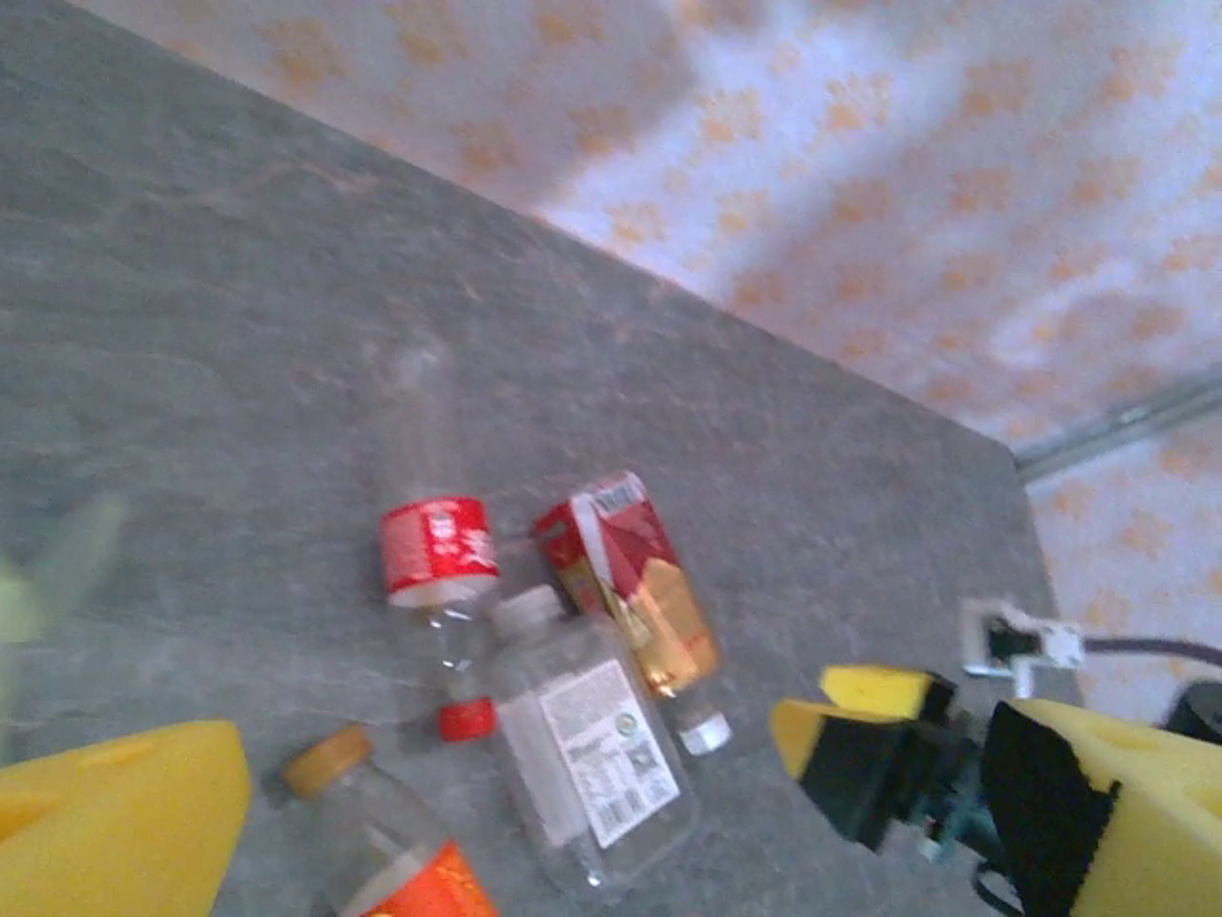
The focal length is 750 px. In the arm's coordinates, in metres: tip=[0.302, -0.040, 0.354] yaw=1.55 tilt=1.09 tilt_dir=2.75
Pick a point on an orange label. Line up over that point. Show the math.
Orange label: pixel (447, 889)
Spot straight below the gripper: (193, 847)
Gap right in the picture ≈ 0.100 m
Gap up in the picture ≈ -0.015 m
Picture right, in the arm's axes = (cos(yaw), sin(yaw)) = (cos(1.55), sin(1.55)) = (0.021, 1.000)
Picture up, in the arm's axes = (-sin(yaw), cos(yaw)) = (-1.000, 0.021)
Move = gap right × picture right + gap up × picture up = 0.100 × (0.021, 1.000) + (-0.015) × (-1.000, 0.021) = (0.017, 0.100) m
Goal = tip + move = (0.302, -0.040) + (0.017, 0.100) = (0.319, 0.060) m
Length of the move = √(0.017² + 0.100²) = 0.101 m
Lined up before the move (within 0.02 m)? 0.101 ≥ 0.02, so no
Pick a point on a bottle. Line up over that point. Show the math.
Bottle: pixel (388, 858)
Spot straight below the gripper: (193, 847)
Gap right in the picture ≈ 0.076 m
Gap up in the picture ≈ -0.003 m
Picture right, in the arm's axes = (cos(yaw), sin(yaw)) = (cos(1.55), sin(1.55)) = (0.021, 1.000)
Picture up, in the arm's axes = (-sin(yaw), cos(yaw)) = (-1.000, 0.021)
Move = gap right × picture right + gap up × picture up = 0.076 × (0.021, 1.000) + (-0.003) × (-1.000, 0.021) = (0.005, 0.076) m
Goal = tip + move = (0.302, -0.040) + (0.005, 0.076) = (0.307, 0.036) m
Length of the move = √(0.005² + 0.076²) = 0.076 m
Lined up before the move (within 0.02 m)? 0.076 ≥ 0.02, so no
